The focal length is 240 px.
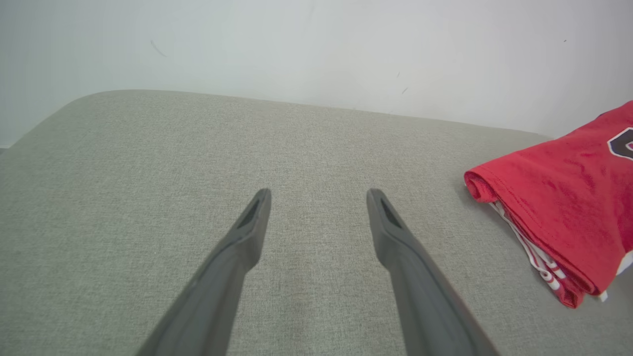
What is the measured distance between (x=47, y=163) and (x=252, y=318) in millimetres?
275

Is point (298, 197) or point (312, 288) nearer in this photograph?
point (312, 288)

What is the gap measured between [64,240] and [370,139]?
34.7 centimetres

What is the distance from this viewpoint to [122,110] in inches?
12.99

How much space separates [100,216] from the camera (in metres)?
0.202

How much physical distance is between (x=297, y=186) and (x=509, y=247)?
23.4 cm

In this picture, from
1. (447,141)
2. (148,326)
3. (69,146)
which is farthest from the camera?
(447,141)

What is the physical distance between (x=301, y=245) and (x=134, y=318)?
4.99 inches

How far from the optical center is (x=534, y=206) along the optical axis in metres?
0.252

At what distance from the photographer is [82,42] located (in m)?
0.461

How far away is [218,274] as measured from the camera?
0.067 m

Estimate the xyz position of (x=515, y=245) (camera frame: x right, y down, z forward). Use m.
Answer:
(0.216, 0.081, 0.251)

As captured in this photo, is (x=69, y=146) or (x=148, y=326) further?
(x=69, y=146)

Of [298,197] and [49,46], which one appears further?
[49,46]

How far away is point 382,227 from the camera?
0.080 metres

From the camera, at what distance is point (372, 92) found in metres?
0.606

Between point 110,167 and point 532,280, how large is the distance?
0.442 meters

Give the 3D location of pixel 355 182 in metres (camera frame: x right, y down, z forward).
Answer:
(0.047, 0.013, 0.276)

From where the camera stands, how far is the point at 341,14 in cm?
48.6

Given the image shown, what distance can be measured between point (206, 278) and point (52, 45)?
70.0 centimetres

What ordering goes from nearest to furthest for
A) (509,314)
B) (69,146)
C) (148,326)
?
(148,326)
(509,314)
(69,146)

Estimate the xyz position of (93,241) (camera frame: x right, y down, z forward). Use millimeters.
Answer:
(-177, 57, 186)

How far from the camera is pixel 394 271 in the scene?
7.4 centimetres
